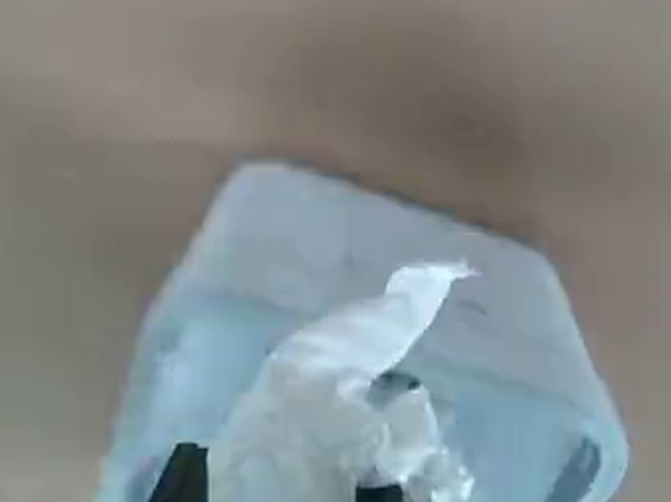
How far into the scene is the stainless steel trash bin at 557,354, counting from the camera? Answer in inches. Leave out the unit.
10.0
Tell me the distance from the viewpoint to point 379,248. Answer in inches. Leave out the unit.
11.0
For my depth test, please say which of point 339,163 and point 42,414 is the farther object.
point 42,414
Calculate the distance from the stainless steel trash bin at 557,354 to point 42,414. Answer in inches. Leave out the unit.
10.6
